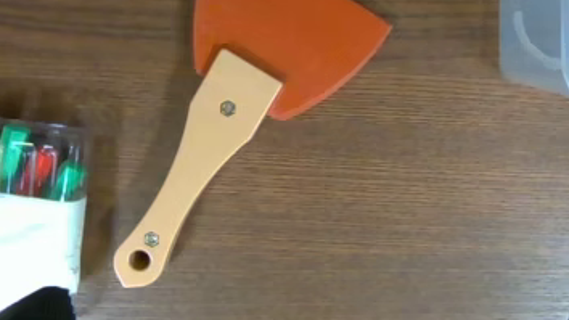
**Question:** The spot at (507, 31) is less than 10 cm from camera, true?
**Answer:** No.

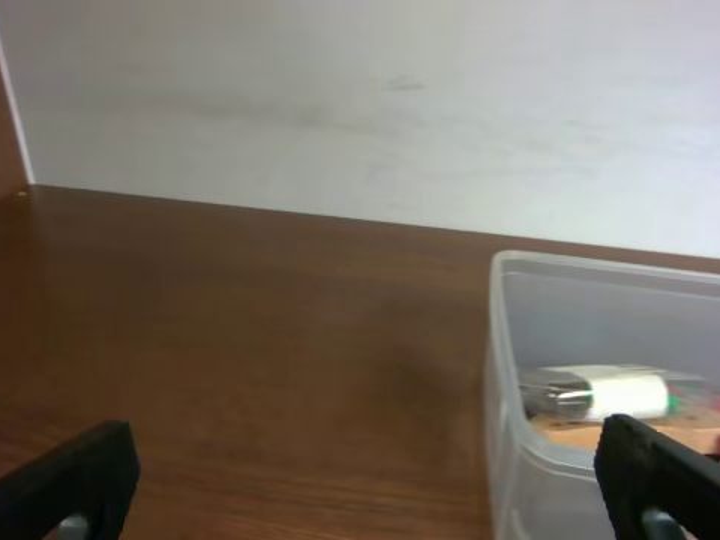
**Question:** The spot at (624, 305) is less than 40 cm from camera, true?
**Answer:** Yes.

